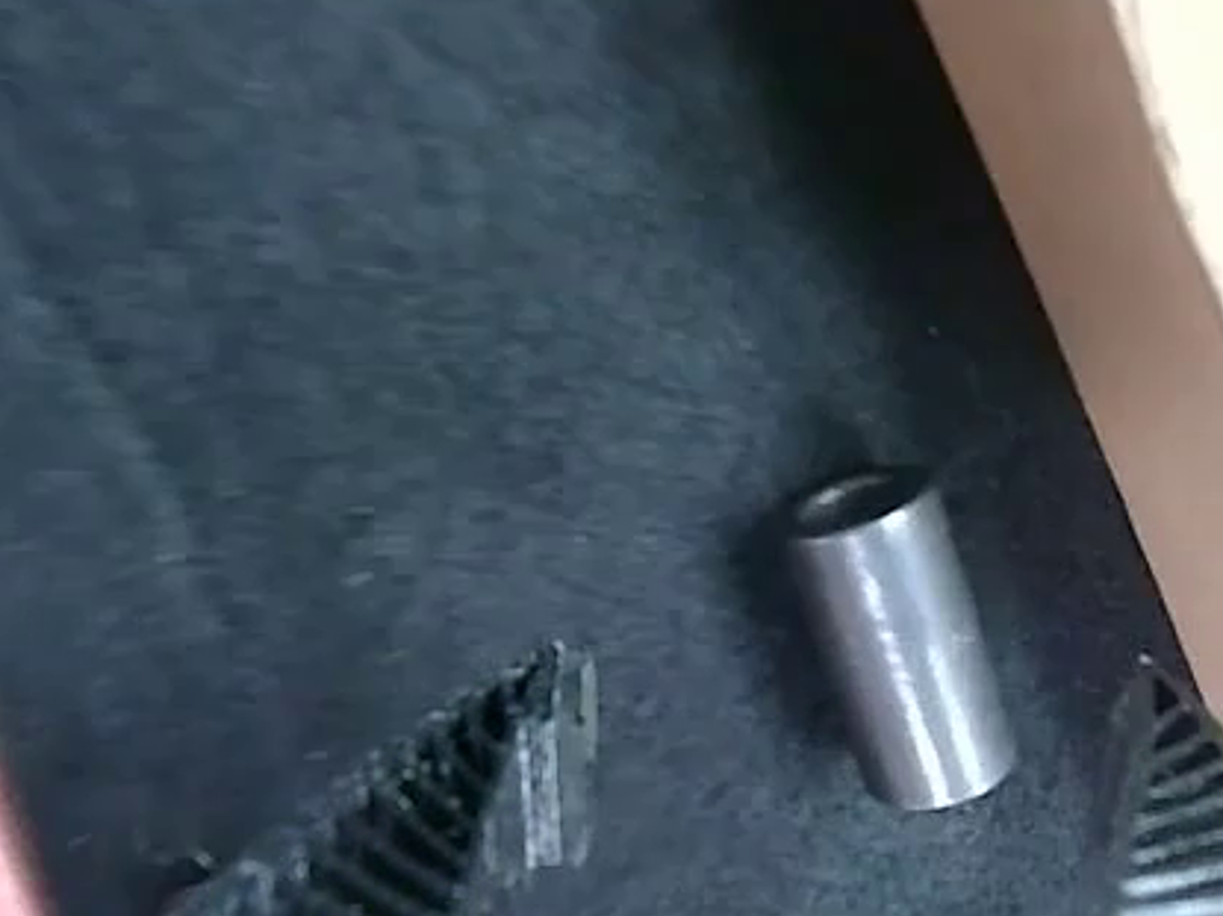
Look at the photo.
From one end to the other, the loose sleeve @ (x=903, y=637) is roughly 4.3 centimetres.
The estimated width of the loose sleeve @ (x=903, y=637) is 2.0 centimetres.
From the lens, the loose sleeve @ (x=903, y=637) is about 16.3 centimetres away.
